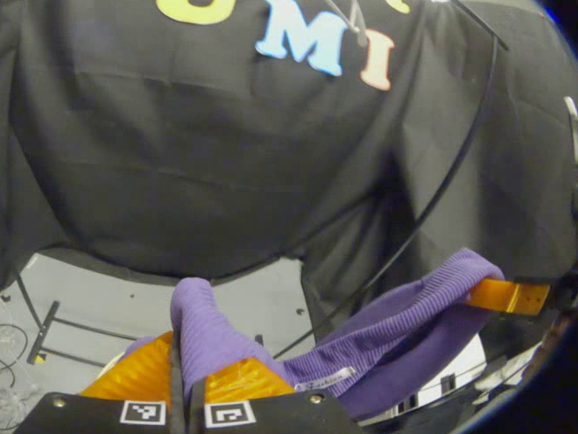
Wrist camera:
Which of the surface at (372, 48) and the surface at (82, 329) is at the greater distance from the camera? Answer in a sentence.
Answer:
The surface at (372, 48), it's more distant.
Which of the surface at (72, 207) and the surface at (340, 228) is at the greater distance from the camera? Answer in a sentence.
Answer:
The surface at (340, 228), it's more distant.
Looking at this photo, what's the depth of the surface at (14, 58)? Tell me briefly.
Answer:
46.5 cm.
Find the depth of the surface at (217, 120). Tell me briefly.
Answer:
88.7 cm from the camera.
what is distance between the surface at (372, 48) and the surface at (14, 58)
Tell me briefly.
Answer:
roughly 136.4 cm
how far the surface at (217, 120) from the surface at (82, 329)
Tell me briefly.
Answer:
Looks like 103.8 cm.
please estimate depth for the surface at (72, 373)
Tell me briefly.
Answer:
Depth: 63.9 cm.
